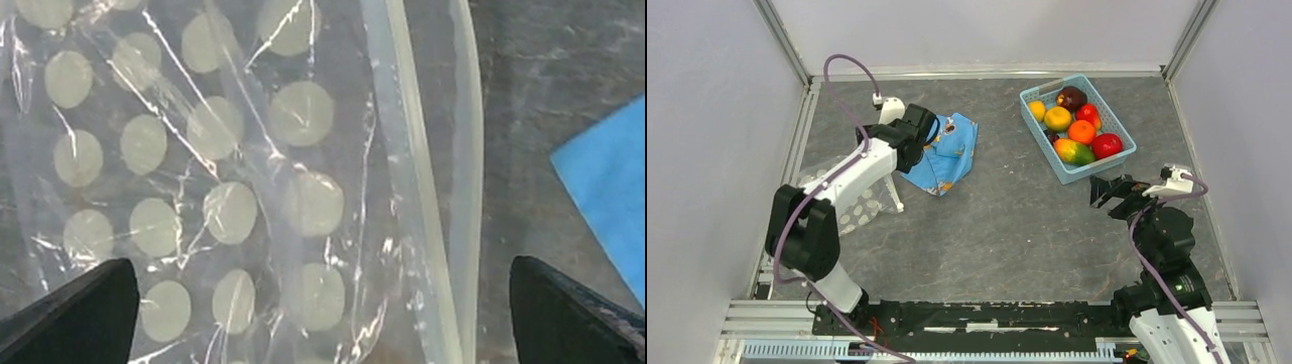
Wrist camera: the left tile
- range to the zipper near (412, 138): 20 cm.
- claw tip to the bag near (323, 275) distance: 15 cm.
- lateral correction for the zipper near (412, 138): 3 cm to the right.
